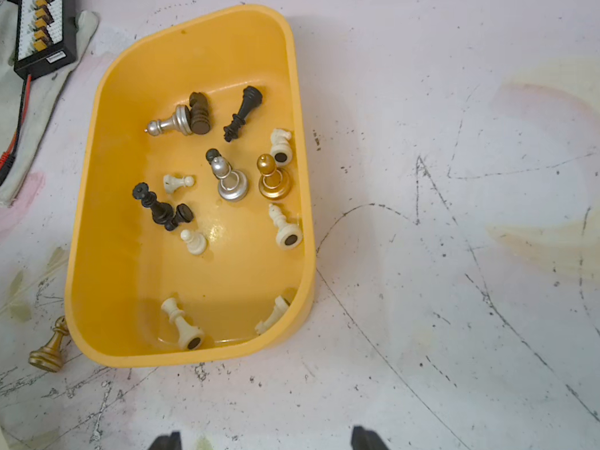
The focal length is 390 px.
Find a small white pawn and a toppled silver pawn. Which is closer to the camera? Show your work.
Small white pawn: at (191, 334), depth ≈ 26.5 cm
Toppled silver pawn: at (233, 186), depth ≈ 29.8 cm
Depths: 26.5 < 29.8
Closer: small white pawn
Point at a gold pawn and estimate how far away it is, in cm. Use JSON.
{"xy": [46, 358], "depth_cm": 29.1}
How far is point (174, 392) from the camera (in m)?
0.272
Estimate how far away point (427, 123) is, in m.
0.286
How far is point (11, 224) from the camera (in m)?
0.384
